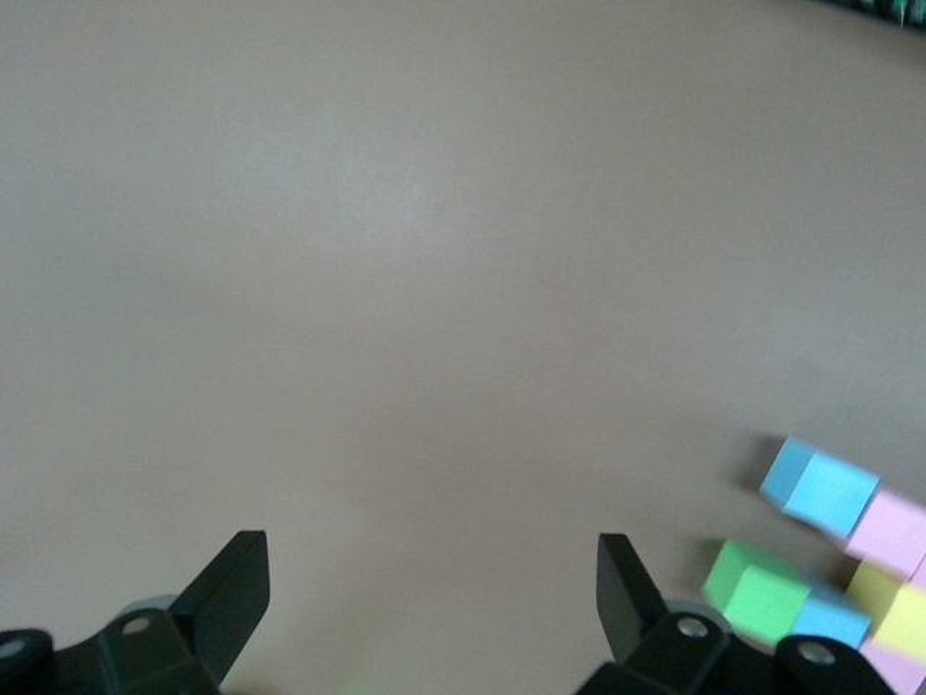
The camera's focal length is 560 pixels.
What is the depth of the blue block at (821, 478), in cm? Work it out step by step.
Actual size ≈ 6.4 cm
Edges: (803, 520), (832, 456)
Size in pixels = √((832 - 803)² + (520 - 456)²) = 70 px
Distance from the camera = focal length × actual size / size in pixels = 560 × 6.4 / 70 = 51.2 cm
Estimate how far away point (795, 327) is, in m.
0.56
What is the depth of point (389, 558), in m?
0.64
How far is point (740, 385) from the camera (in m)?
0.57
